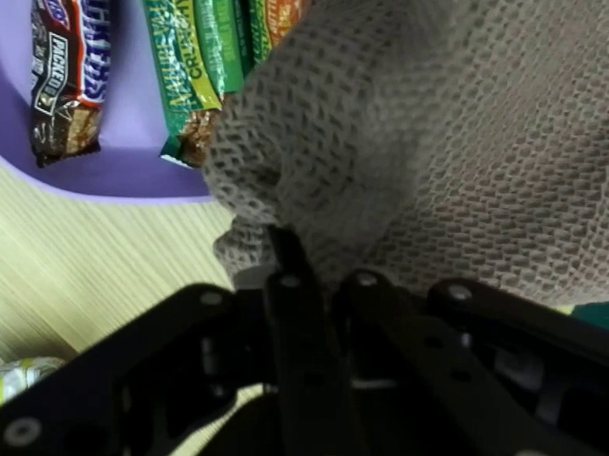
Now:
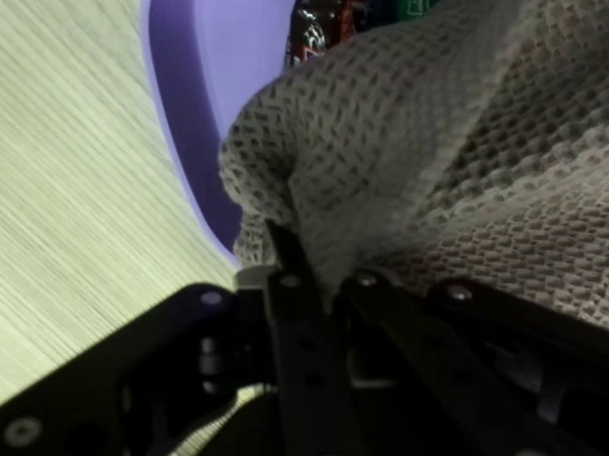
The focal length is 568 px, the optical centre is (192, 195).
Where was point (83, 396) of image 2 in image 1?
on the gripper
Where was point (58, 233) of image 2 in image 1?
out of view
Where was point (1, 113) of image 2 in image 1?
out of view
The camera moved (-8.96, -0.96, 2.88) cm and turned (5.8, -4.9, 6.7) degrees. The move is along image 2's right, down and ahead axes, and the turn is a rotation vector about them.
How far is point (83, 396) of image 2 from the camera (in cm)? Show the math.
Same point in image 1: it moves with the camera, so can't triangulate
Depth by eye ≈ 9.1 cm
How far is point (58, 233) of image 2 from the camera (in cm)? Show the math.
Same point in image 1: out of view, so can't triangulate
Depth by eye ≈ 29.9 cm
